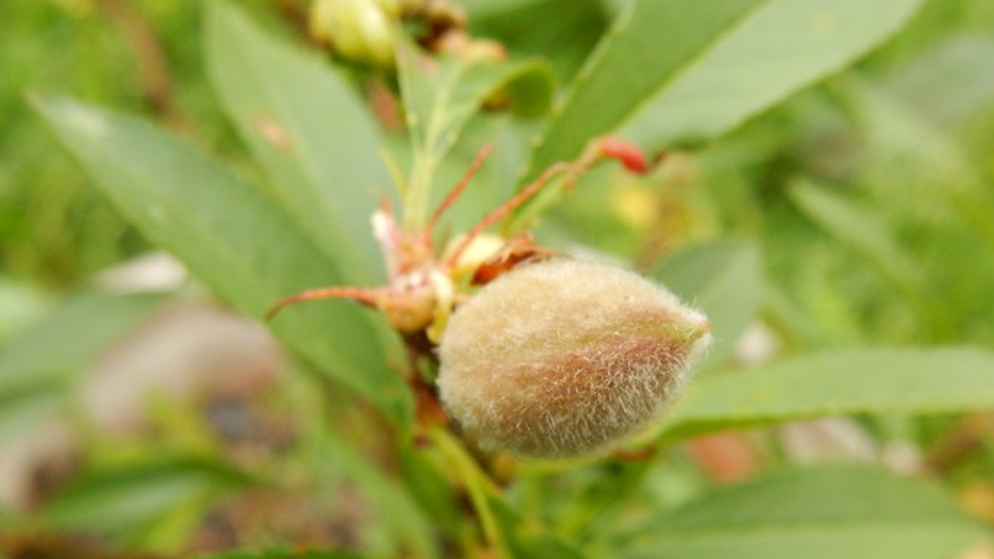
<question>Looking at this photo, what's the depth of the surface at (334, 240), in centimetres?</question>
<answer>That's 16.4 cm.</answer>
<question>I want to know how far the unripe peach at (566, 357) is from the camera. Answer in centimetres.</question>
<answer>Its depth is about 13.1 cm.</answer>
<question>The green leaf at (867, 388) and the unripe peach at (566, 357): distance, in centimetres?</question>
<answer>About 3.7 cm apart.</answer>
